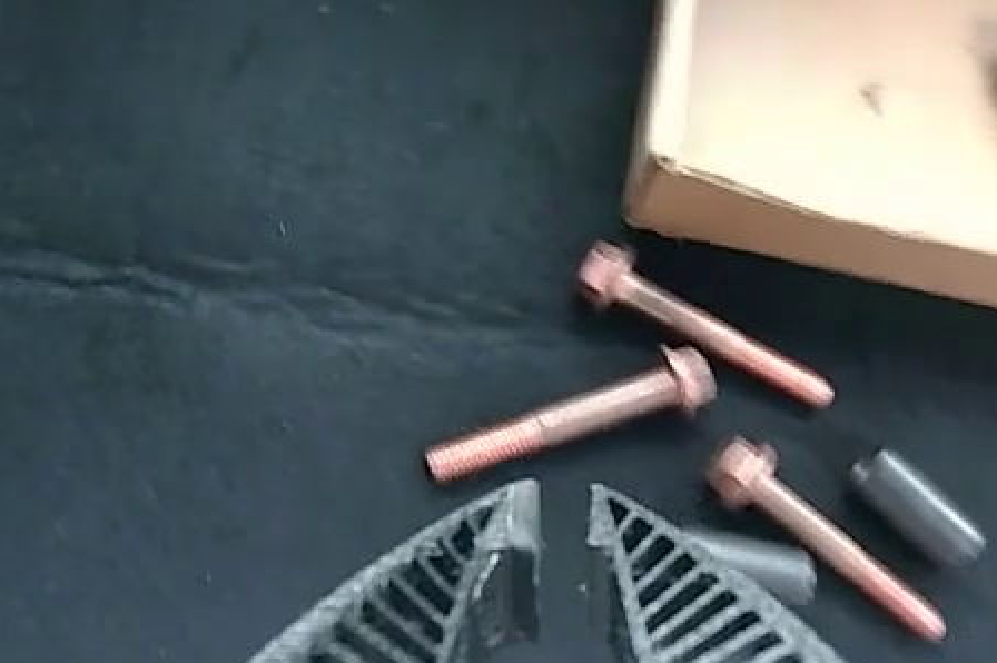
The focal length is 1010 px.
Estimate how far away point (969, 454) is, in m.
0.273
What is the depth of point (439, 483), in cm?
24.6
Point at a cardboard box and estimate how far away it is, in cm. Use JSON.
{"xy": [824, 125], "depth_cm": 27.7}
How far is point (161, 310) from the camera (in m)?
0.245
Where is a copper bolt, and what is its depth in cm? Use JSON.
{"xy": [606, 270], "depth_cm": 25.5}
